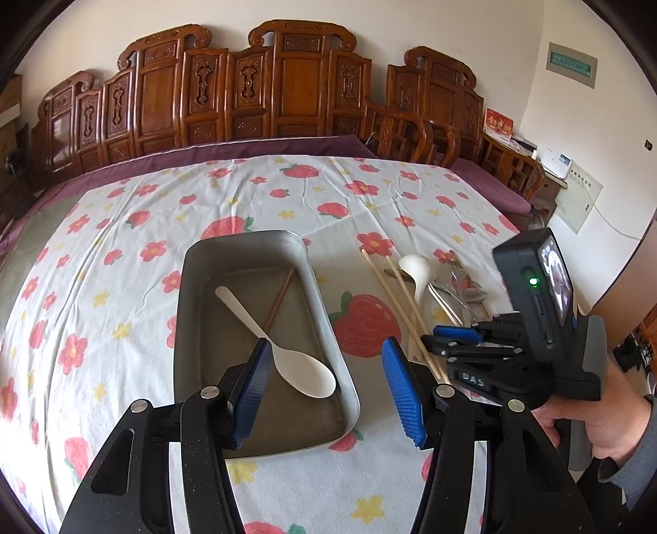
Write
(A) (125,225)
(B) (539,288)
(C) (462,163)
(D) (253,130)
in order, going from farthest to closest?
(C) (462,163), (D) (253,130), (A) (125,225), (B) (539,288)

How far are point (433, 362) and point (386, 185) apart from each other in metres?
0.395

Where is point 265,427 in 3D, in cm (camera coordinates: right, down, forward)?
(-5.0, 11.9, 17.4)

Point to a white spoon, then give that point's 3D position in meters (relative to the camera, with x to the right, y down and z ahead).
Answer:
(287, 357), at (-0.035, 0.066, 0.206)

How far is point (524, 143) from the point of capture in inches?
46.49

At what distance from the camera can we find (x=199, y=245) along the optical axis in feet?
0.765

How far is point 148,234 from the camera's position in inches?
12.44

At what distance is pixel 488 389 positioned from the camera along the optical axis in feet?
0.421

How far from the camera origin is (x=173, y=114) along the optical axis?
82.9cm

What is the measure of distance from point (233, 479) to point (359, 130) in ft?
4.413

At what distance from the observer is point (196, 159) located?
794 mm

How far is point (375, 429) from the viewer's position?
182 mm

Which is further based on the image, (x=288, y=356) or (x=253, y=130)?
(x=253, y=130)

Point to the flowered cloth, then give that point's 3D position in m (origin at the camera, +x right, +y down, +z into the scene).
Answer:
(122, 287), at (-0.261, 0.010, 0.243)

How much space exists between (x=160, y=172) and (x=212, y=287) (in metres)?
0.434

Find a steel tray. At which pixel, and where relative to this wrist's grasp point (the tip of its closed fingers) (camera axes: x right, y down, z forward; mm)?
(320,313), offset (-6, -7, 80)

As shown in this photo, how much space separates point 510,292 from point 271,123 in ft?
3.952

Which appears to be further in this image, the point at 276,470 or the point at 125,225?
the point at 125,225

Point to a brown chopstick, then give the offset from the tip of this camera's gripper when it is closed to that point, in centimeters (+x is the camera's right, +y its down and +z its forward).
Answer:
(280,296), offset (-5.0, -1.7, 13.4)

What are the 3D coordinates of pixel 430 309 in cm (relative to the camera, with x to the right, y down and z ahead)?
(12.0, 3.6, 28.1)

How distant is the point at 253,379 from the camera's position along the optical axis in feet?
0.290
